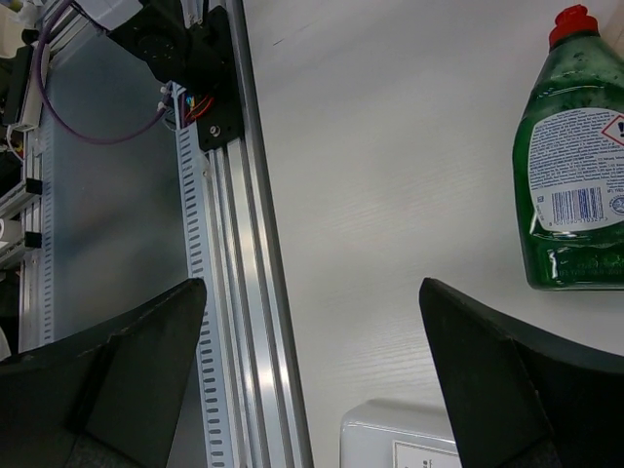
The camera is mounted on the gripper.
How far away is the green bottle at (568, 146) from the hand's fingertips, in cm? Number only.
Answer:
20.5
